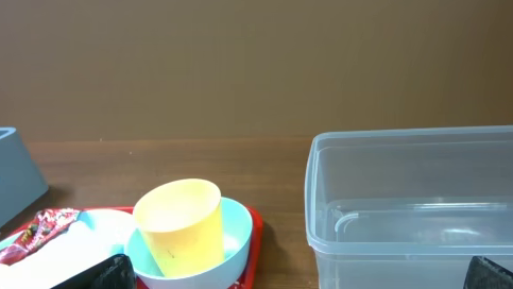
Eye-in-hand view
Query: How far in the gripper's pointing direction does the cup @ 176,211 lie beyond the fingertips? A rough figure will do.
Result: 19 centimetres.
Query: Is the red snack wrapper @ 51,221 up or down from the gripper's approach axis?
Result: Down.
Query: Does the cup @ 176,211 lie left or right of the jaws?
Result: Left.
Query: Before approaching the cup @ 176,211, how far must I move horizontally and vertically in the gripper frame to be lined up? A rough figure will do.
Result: Left by 11 centimetres and down by 11 centimetres.
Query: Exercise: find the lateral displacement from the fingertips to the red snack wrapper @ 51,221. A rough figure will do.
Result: Left by 29 centimetres.
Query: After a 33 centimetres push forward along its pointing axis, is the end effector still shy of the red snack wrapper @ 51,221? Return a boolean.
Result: False
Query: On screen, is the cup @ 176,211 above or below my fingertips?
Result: Above.
